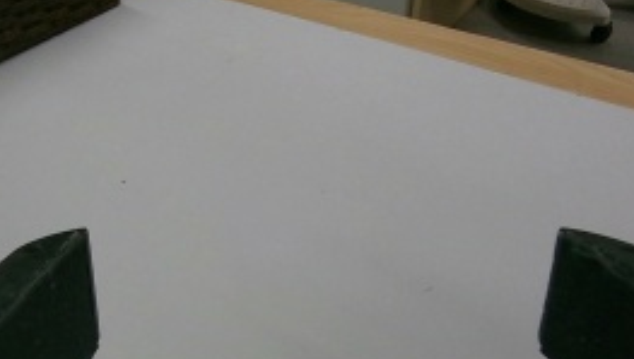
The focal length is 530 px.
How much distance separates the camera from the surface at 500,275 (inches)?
10.5 inches
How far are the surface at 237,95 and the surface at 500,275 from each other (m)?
0.229 meters
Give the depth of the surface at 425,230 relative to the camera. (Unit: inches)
11.5 inches
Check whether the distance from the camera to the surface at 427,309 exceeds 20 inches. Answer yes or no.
no
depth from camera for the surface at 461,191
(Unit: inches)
12.5 inches
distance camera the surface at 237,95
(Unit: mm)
398 millimeters
